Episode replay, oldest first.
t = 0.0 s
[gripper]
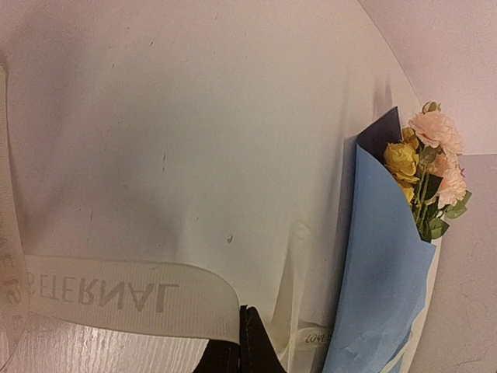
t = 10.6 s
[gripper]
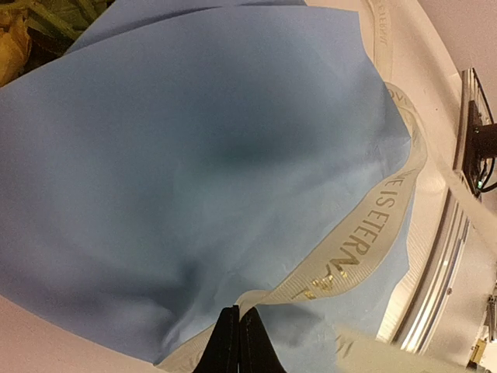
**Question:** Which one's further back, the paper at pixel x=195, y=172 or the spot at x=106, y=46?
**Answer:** The paper at pixel x=195, y=172.

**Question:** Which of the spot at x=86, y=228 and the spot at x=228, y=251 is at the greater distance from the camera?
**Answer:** The spot at x=228, y=251.

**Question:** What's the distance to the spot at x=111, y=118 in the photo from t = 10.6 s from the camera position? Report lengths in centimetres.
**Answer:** ~9.0 cm.

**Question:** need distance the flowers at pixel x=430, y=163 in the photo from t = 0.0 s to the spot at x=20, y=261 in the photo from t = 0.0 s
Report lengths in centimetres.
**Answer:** ~37.1 cm.

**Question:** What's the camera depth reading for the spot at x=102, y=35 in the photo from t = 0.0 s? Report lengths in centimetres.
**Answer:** ~11.1 cm.

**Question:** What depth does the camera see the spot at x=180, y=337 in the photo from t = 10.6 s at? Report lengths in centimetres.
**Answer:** ~10.7 cm.

